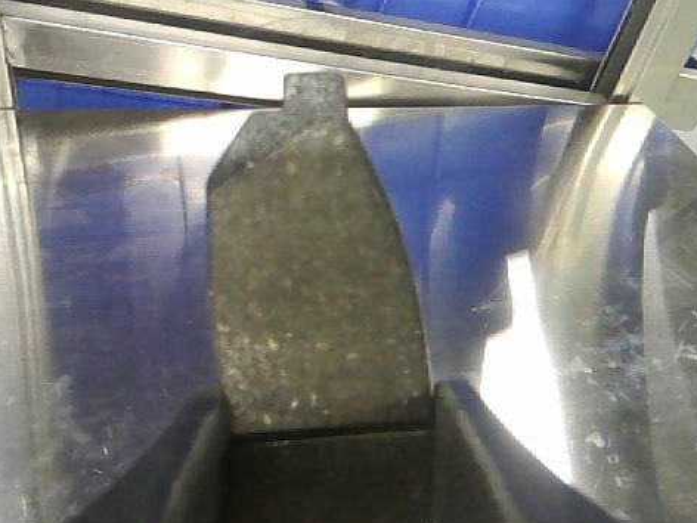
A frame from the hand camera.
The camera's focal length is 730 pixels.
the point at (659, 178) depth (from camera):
25.8 in
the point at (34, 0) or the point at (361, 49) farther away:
the point at (361, 49)
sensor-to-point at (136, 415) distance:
14.9 in
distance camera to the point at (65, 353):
15.7 in
